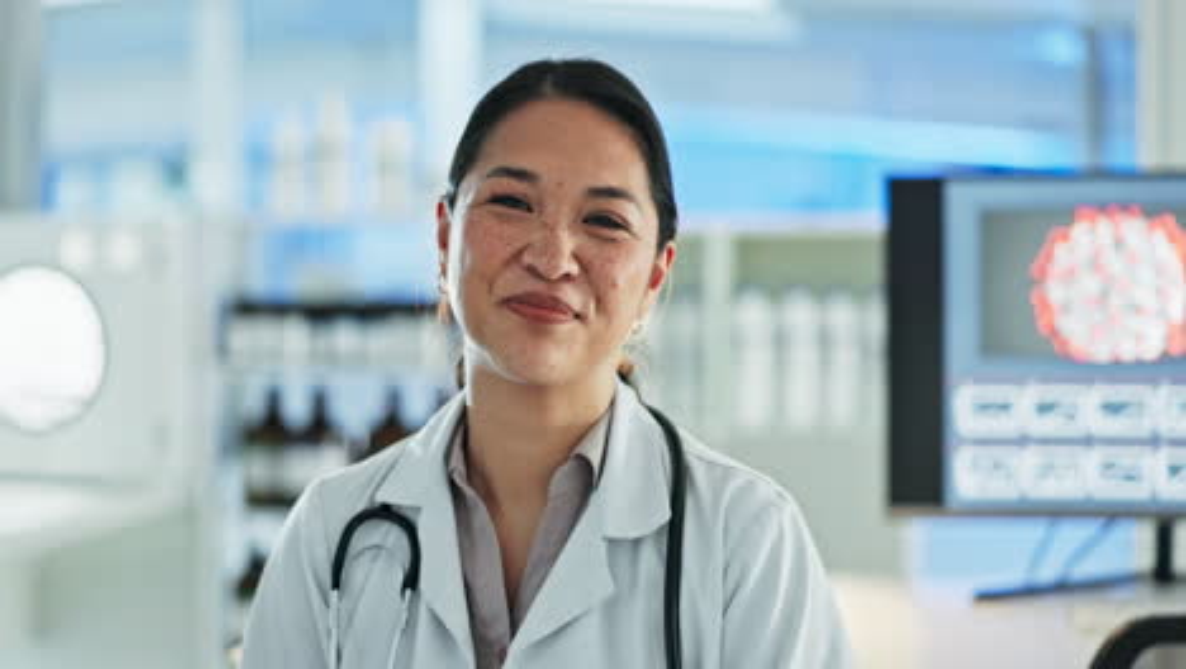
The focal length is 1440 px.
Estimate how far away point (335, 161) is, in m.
3.354
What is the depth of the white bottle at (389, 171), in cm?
331.2
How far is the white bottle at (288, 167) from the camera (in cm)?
337.5
